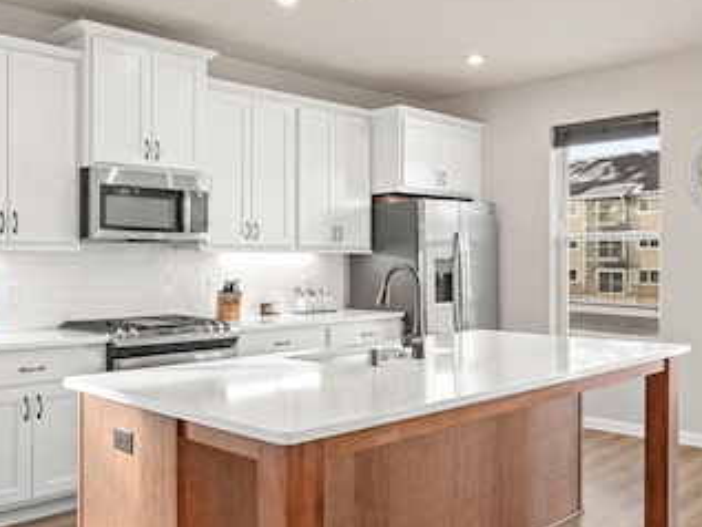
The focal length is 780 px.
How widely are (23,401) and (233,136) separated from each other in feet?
6.96

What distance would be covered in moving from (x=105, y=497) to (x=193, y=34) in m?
3.19

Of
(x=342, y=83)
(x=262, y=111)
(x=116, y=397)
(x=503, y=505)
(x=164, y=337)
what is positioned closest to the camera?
(x=116, y=397)

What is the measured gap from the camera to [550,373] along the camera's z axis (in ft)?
8.52

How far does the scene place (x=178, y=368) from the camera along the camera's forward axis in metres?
2.71

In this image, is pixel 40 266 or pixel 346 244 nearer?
pixel 40 266

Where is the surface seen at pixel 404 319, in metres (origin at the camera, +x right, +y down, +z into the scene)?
(0.39, 0.41, 5.63)

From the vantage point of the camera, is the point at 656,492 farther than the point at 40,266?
No

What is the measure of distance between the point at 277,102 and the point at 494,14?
1.56 meters

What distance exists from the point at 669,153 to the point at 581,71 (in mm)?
908

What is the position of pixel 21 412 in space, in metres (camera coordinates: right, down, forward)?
(-1.51, 0.69, 3.60)

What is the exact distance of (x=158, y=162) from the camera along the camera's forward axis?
4400 millimetres

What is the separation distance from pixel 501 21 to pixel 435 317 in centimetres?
207

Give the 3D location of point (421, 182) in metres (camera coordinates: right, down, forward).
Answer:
(0.53, -0.59, 5.79)

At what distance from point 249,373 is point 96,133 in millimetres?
2108

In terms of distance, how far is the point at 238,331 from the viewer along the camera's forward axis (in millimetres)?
4471

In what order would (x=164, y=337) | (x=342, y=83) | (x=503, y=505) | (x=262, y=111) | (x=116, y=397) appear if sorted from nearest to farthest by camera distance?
(x=116, y=397) < (x=503, y=505) < (x=164, y=337) < (x=262, y=111) < (x=342, y=83)

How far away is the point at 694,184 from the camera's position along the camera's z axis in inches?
200

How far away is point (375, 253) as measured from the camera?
5.83 meters

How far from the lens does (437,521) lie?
2843 millimetres

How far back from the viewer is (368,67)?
5.59 m

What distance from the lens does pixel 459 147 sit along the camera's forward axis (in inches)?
240

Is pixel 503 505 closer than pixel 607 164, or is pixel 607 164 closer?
pixel 503 505
